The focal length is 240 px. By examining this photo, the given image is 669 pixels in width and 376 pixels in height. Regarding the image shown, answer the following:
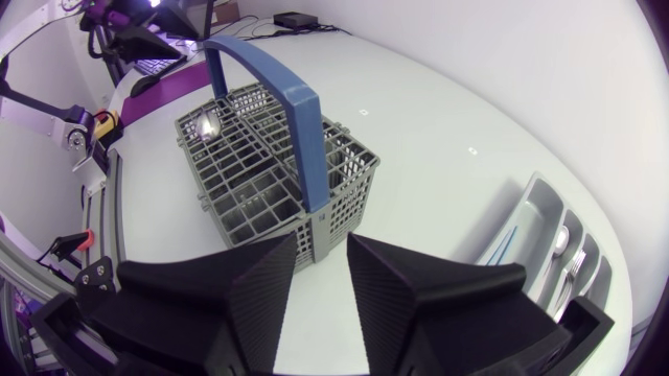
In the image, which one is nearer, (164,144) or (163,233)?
(163,233)

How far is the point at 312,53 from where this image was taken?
2.298 feet

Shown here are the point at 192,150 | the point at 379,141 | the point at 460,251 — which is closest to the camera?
the point at 192,150

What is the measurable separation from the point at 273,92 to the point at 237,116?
0.503 ft

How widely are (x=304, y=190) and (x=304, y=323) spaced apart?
0.526ft

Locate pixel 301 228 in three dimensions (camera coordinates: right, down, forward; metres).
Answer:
(-0.019, 0.043, 0.192)

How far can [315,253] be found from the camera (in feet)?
0.778

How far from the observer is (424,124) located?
0.445 meters

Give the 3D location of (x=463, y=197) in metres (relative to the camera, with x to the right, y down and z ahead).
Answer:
(0.217, 0.034, 0.326)

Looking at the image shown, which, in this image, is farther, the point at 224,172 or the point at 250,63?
the point at 224,172

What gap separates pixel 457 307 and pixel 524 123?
70.1cm

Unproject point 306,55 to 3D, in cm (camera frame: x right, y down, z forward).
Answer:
(-5.7, -38.2, 68.6)

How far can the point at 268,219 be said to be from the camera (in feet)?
0.577

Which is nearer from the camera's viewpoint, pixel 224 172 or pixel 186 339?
pixel 186 339

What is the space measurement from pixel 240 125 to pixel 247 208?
0.370 feet

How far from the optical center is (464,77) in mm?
577

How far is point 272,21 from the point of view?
1.098 m

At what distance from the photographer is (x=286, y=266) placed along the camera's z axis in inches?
3.64

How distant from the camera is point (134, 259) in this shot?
25.1 cm

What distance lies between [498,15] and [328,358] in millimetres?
768

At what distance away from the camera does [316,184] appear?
0.519 ft

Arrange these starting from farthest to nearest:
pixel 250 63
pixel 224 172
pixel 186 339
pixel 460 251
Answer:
pixel 460 251 > pixel 224 172 > pixel 250 63 > pixel 186 339

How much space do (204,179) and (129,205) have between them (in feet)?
0.871
